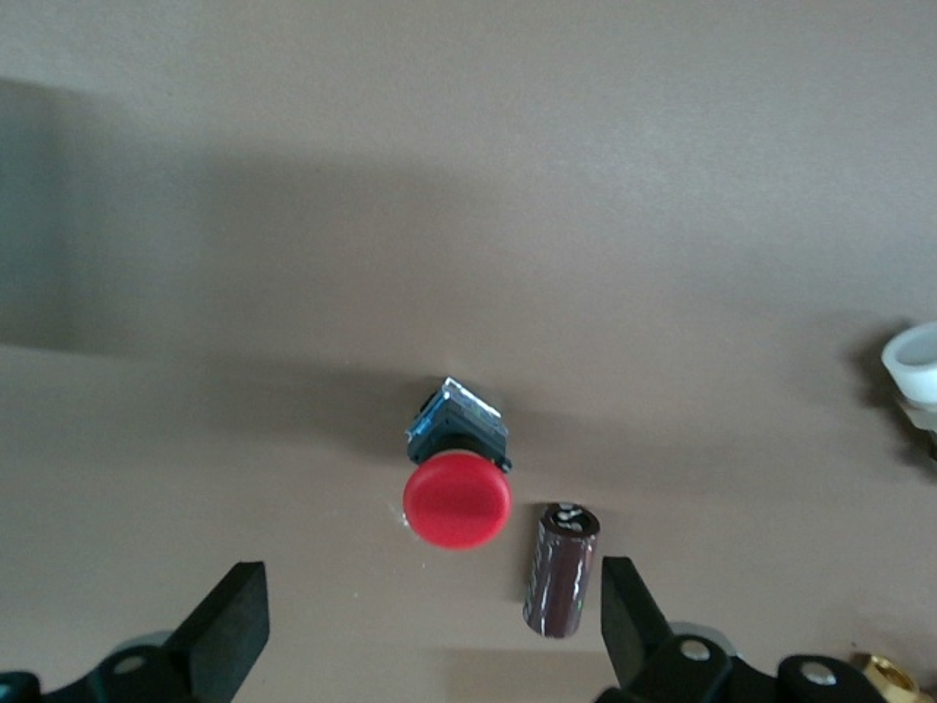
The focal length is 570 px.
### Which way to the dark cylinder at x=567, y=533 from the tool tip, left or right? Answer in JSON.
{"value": "right"}

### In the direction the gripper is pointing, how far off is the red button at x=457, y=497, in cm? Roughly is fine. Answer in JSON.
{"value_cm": 3}

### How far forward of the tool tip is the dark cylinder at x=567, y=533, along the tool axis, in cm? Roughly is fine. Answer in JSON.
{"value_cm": 10}

